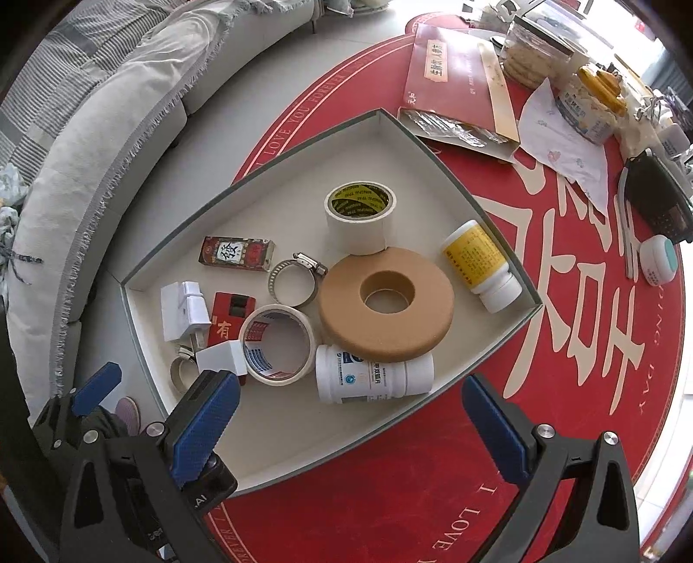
**Guess how far the red gift box at x=450, y=78 is from the lens.
[A] 4.2 inches [B] 8.4 inches**
[B] 8.4 inches

**Depth estimate for the cream box lid at x=277, y=438, please.
[A] 7.1 inches [B] 1.8 inches [C] 14.1 inches [D] 3.6 inches**
[A] 7.1 inches

**Camera-to-table at x=433, y=497 range?
[A] 3.3 inches [B] 6.6 inches**
[B] 6.6 inches

**Estimate the camera's range to the spot at pixel x=250, y=108.
[A] 70.9 inches [B] 31.2 inches [C] 20.7 inches [D] 47.0 inches**
[B] 31.2 inches

**depth of the spot at pixel x=346, y=313
[A] 6.0 inches [B] 9.4 inches**
[A] 6.0 inches

**I'm trying to figure out if the spot at pixel x=436, y=166 or the spot at pixel x=213, y=147 is closer to the camera. Which?
[A] the spot at pixel x=213, y=147 [B] the spot at pixel x=436, y=166**
[B] the spot at pixel x=436, y=166

**At what distance from the camera does the spot at pixel x=454, y=360 appear?
[A] 23.4 inches [B] 13.0 inches [C] 7.2 inches [D] 42.1 inches**
[C] 7.2 inches

